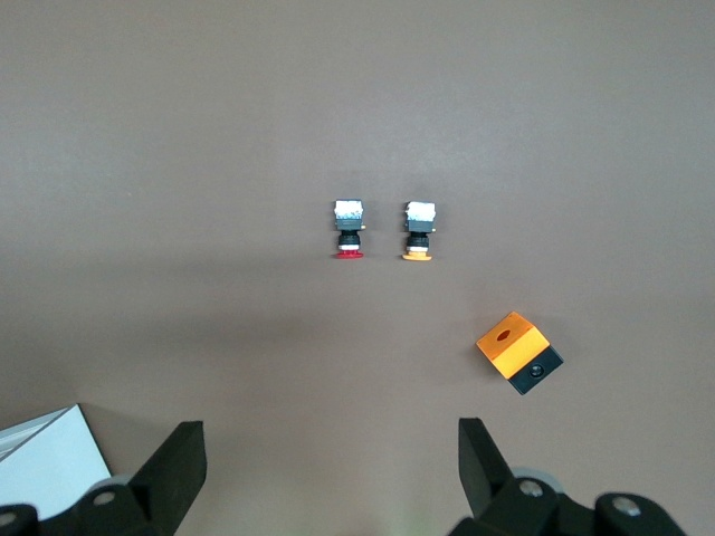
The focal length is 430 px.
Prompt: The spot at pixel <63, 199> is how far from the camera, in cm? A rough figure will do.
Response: Around 58 centimeters

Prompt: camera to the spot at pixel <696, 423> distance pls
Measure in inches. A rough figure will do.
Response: Around 25 inches

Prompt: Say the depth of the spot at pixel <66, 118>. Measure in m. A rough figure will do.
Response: Around 0.56 meters

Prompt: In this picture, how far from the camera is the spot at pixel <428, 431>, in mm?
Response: Around 644 millimeters

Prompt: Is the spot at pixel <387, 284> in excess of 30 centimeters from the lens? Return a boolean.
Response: True

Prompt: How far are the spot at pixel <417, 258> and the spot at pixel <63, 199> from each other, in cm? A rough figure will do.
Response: Around 48 centimeters

